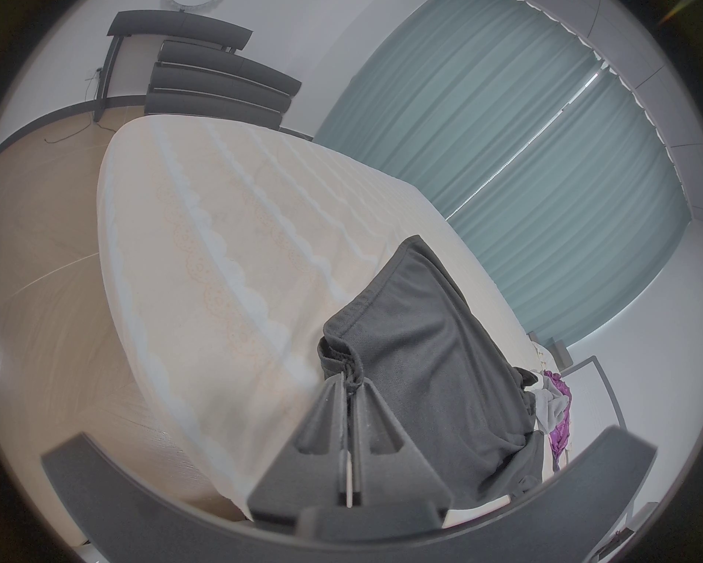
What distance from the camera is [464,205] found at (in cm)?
138.2

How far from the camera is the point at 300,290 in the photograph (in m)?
0.154

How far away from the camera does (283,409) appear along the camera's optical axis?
98mm

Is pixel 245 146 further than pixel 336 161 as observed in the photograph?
No

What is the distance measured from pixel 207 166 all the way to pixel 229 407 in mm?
234

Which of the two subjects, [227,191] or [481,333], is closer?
[227,191]

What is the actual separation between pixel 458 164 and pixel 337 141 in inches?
48.77

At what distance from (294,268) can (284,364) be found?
8.2 centimetres

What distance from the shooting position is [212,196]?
0.147 metres

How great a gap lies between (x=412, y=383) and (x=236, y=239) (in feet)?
0.666

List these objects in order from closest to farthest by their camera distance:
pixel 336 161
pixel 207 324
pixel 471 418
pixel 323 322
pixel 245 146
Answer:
pixel 207 324 < pixel 323 322 < pixel 471 418 < pixel 245 146 < pixel 336 161

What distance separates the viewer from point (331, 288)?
0.176m

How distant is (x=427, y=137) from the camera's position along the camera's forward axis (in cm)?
132.7

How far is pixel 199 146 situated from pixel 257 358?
0.860ft

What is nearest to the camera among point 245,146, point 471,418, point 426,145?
point 471,418

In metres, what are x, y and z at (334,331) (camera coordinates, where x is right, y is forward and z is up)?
(-0.013, 0.143, -0.038)

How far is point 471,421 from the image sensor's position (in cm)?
18.4

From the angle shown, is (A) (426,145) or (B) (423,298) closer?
(B) (423,298)

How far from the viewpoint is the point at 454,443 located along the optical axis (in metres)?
0.148

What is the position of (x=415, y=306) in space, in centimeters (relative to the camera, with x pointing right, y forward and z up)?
(8.4, 24.3, -3.3)

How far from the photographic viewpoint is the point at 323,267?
185mm

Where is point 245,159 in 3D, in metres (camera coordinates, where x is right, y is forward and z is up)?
(-0.142, 0.210, 0.163)

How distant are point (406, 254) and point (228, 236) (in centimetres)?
26.6
